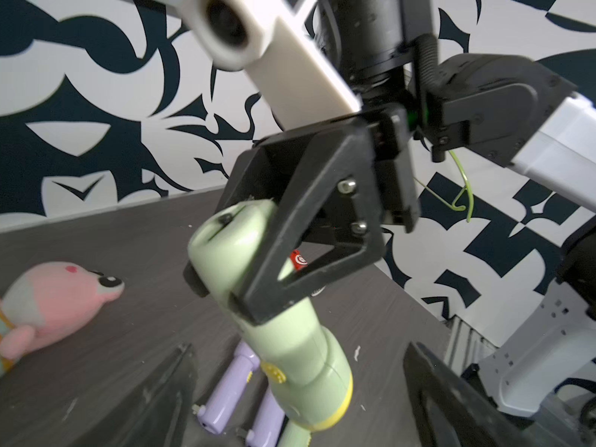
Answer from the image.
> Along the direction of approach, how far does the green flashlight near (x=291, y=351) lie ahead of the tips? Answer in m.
0.015
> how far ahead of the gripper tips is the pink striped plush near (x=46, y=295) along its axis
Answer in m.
0.175
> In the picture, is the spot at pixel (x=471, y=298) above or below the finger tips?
Above
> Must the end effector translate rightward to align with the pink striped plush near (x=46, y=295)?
Nope
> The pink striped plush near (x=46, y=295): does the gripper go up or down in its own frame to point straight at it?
down
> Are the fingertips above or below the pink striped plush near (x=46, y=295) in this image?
Below
